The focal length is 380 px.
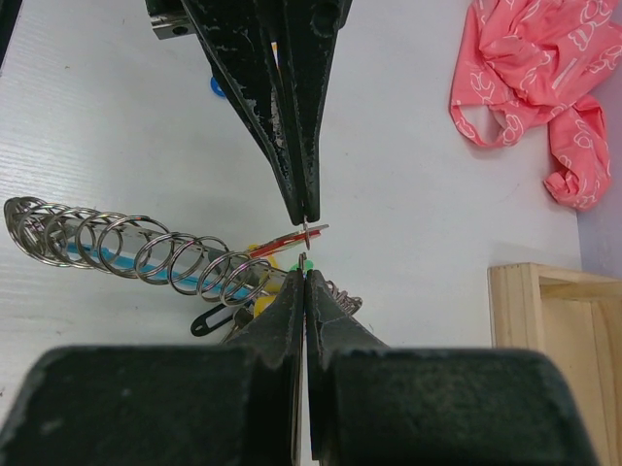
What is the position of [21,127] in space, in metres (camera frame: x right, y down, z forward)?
(-0.184, -0.068, 0.240)

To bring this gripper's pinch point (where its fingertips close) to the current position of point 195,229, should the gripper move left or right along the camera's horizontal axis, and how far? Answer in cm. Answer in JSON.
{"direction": "left", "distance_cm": 8.4}

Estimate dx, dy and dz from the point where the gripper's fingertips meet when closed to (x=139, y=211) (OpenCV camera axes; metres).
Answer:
(-0.119, -0.033, 0.116)

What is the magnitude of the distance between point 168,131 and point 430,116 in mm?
298

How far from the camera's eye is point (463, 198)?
1.463 feet

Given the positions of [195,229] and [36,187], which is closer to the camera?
[36,187]

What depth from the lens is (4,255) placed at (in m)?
0.223

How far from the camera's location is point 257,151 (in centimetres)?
32.0

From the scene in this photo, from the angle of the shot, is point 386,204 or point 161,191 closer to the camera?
point 161,191

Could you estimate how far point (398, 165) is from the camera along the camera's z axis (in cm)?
40.2

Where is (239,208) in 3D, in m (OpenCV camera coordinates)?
(-0.057, -0.021, 0.303)

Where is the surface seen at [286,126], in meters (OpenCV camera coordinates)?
(-0.008, -0.036, 0.125)

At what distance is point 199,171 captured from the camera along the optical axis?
0.959 ft

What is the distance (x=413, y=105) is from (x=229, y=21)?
370mm

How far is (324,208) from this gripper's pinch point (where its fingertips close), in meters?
0.200

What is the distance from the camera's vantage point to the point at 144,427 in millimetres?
30

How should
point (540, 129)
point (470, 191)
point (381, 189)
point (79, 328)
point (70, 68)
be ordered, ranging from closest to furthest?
point (79, 328) < point (70, 68) < point (381, 189) < point (470, 191) < point (540, 129)

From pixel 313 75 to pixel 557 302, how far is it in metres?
0.517

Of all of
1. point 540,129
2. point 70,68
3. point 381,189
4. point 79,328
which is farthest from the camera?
point 540,129

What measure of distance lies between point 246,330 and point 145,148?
0.232 m

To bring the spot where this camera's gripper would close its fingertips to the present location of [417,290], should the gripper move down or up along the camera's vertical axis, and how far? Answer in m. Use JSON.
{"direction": "down", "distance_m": 0.040}

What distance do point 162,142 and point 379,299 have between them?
0.231 m

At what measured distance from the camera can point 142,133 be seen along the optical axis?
27.6cm

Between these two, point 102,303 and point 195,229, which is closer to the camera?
point 102,303

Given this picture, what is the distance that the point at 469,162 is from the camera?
0.465m

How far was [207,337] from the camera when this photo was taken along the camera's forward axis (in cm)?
27.3

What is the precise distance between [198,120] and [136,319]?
157 millimetres
